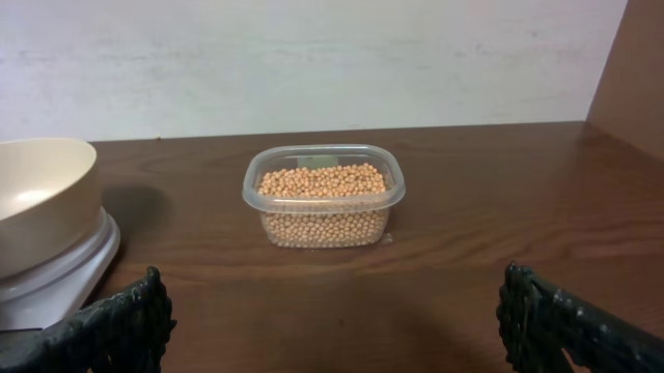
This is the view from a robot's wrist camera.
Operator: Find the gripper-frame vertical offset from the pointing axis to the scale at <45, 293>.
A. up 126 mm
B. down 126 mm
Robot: B
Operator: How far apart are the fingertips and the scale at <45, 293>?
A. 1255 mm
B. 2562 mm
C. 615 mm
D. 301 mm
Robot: D
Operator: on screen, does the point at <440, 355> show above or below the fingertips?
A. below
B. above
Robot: A
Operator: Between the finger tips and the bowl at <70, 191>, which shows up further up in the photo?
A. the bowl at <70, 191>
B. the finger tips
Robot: A
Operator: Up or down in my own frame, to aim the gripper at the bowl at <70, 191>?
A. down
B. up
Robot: A
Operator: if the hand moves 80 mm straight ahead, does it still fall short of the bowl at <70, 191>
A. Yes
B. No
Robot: A
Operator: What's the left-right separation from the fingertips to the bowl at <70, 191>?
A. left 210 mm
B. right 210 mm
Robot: A
